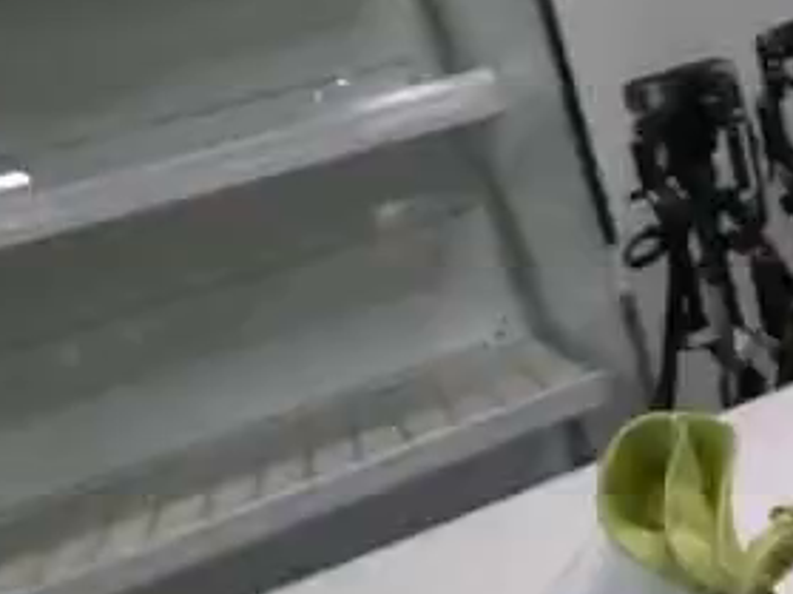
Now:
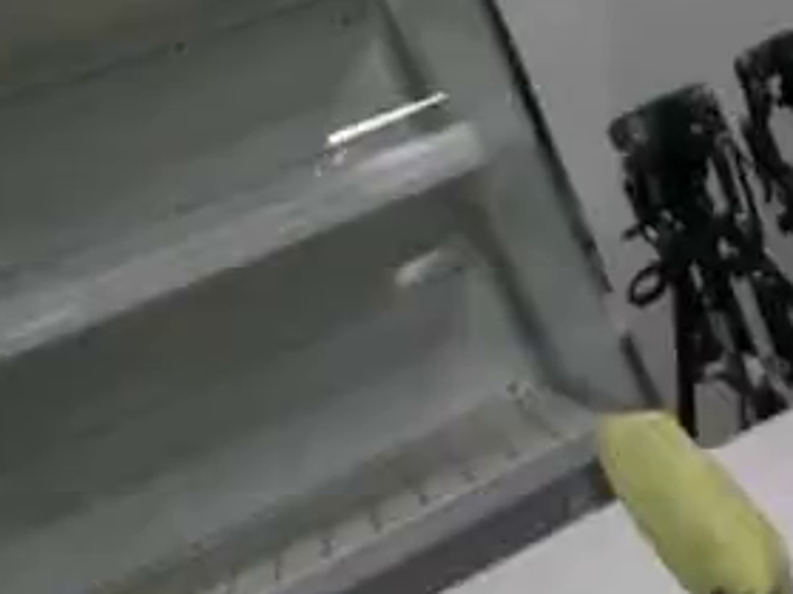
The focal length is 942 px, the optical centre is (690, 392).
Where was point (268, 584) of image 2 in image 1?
[246, 500]
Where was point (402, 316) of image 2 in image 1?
[394, 252]
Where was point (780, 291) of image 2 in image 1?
[773, 269]
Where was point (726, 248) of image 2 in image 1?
[727, 222]
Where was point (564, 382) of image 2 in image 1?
[553, 334]
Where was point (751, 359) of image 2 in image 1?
[741, 334]
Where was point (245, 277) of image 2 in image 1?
[245, 193]
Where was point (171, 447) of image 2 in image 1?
[154, 355]
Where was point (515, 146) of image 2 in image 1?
[538, 95]
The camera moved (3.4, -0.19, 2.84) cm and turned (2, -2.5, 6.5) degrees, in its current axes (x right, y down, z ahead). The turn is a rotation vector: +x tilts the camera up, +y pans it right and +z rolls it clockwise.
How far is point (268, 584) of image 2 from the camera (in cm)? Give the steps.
In image 1: (246, 500)
Lens distortion: small
Without the rotation = (246, 500) rotated by (-2, 2.5, -6.5) degrees = (309, 578)
Disparity in x = 309 − 268 = 41 px
Pixels from centre = 309 − 690 = -381 px
Depth = (focal length × move right − pixels from centre × move ahead) / disparity = (942 × 3.4 − (-381) × 2.84) / 41 = (3202.8 − (-1082.04)) / 41 = 4284.84 / 41 = 104.5 cm
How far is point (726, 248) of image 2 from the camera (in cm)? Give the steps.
In image 1: (727, 222)
Lens distortion: small
Without the rotation = (727, 222) rotated by (-2, 2.5, -6.5) degrees = (750, 250)
Disparity in x = 750 − 726 = 24 px
Pixels from centre = 750 − 690 = 60 px
Depth = (focal length × move right − pixels from centre × move ahead) / disparity = (942 × 3.4 − 60 × 2.84) / 24 = (3202.8 − 170.4) / 24 = 3032.4 / 24 = 126.4 cm
